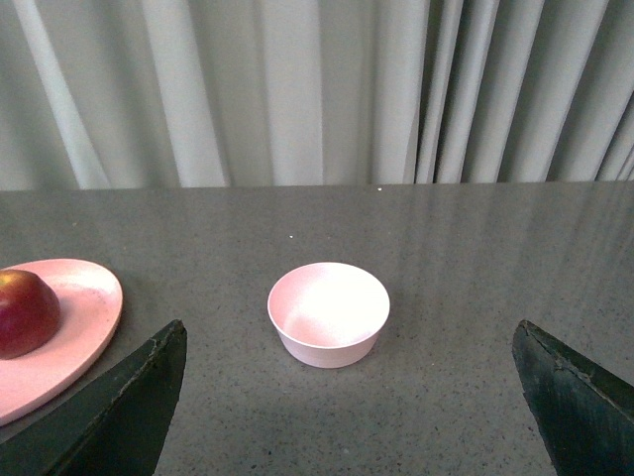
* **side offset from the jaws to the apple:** left by 0.290 meters
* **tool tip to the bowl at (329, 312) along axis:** 0.269 meters
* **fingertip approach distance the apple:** 0.215 meters
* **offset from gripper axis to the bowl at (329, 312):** right by 0.005 meters and down by 0.220 meters
